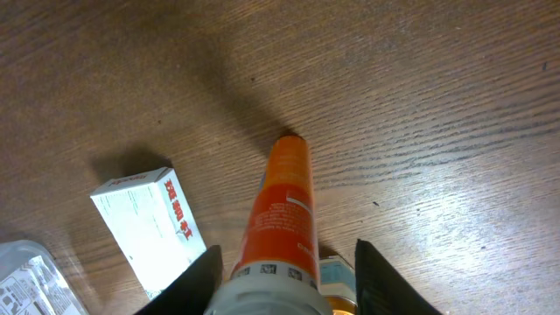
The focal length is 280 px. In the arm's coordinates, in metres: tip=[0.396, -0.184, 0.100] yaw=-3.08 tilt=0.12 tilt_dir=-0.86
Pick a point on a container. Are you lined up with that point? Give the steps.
Container: pixel (36, 291)
Going straight down, the gripper lands at: (290, 155)
Gap right in the image ≈ -0.200 m
Gap up in the image ≈ -0.114 m
Image right, in the arm's axes = (cos(yaw), sin(yaw)) = (cos(-3.08), sin(-3.08)) = (-0.998, -0.062)
Image up, in the arm's axes = (-sin(yaw), cos(yaw)) = (0.062, -0.998)
Move = gap right × image right + gap up × image up = -0.200 × (-0.998, -0.062) + (-0.114) × (0.062, -0.998) = (0.193, 0.126) m
Goal = tip + move = (0.396, -0.184) + (0.193, 0.126) = (0.589, -0.058) m
Length of the move = √(0.193² + 0.126²) = 0.230 m
Lined up (within 0.02 m)? 0.230 ≥ 0.02, so no
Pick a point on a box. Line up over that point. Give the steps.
Box: pixel (138, 200)
Going straight down, the gripper lands at: (290, 155)
Gap right in the image ≈ -0.099 m
Gap up in the image ≈ -0.025 m
Image right, in the arm's axes = (cos(yaw), sin(yaw)) = (cos(-3.08), sin(-3.08)) = (-0.998, -0.062)
Image up, in the arm's axes = (-sin(yaw), cos(yaw)) = (0.062, -0.998)
Move = gap right × image right + gap up × image up = -0.099 × (-0.998, -0.062) + (-0.025) × (0.062, -0.998) = (0.097, 0.031) m
Goal = tip + move = (0.396, -0.184) + (0.097, 0.031) = (0.493, -0.153) m
Length of the move = √(0.097² + 0.031²) = 0.102 m
Lined up already (within 0.02 m)? 0.102 ≥ 0.02, so no
